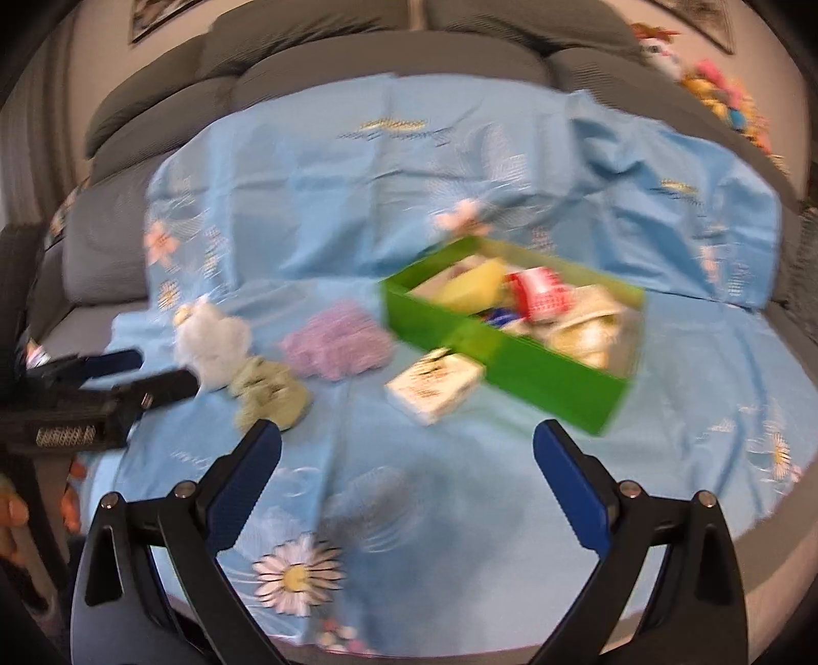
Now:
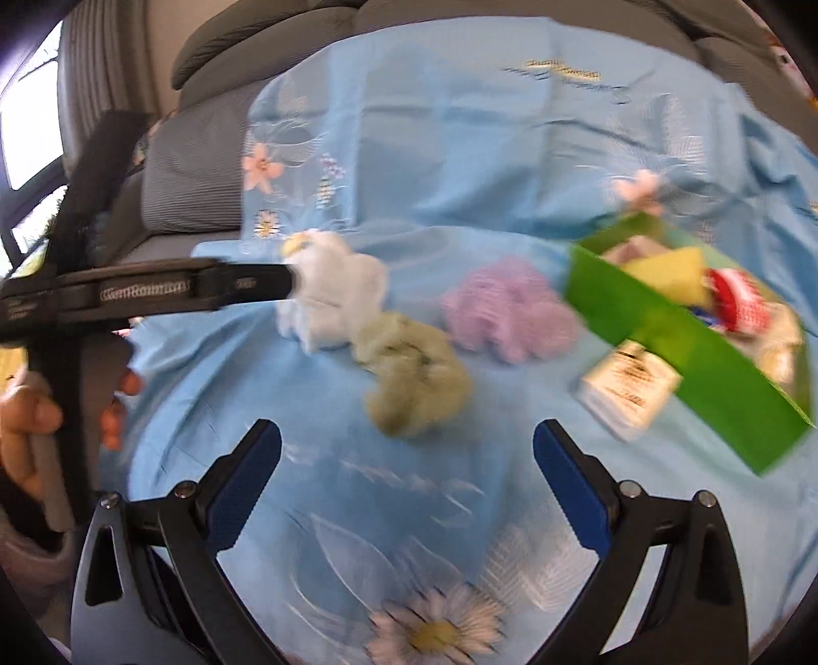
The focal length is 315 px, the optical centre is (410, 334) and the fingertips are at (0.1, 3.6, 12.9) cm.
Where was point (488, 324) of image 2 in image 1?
[309, 356]
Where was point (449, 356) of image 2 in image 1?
[289, 383]
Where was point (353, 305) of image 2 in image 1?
[227, 355]
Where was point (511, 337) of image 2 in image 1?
[327, 363]
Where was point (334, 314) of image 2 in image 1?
[215, 363]
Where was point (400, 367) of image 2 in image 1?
[255, 394]
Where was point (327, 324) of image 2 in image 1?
[212, 371]
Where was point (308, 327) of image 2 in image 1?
[201, 375]
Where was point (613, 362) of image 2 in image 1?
[412, 368]
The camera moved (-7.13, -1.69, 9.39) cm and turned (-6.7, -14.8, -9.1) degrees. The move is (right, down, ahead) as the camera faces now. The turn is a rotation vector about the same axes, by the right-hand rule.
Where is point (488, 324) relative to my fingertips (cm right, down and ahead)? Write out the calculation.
In image 1: (309, 356)
Lens distortion: too large to triangulate
Estimated depth ≈ 21.6 cm
Right of the camera ≈ 5.5 cm
Down from the camera ≈ -0.7 cm
Offset = (right, down, depth) − fingertips = (5.5, -0.7, 21.6) − (0.1, 3.6, 12.9) = (5.4, -4.3, 8.7) cm
If I closed now, would that point be between the fingertips? no
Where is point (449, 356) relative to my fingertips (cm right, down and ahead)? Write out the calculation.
In image 1: (289, 383)
Lens distortion: too large to triangulate
Estimated depth ≈ 22.3 cm
Right of the camera = (x − centre x) × depth ÷ focal length = (449 − 410) × 22.3 ÷ 315 = 2.8 cm
Down from the camera = (y − centre y) × depth ÷ focal length = (356 − 334) × 22.3 ÷ 315 = 1.6 cm
Offset = (right, down, depth) − fingertips = (2.8, 1.6, 22.3) − (0.1, 3.6, 12.9) = (2.7, -2.0, 9.4) cm
If I closed now, would that point be between the fingertips? no
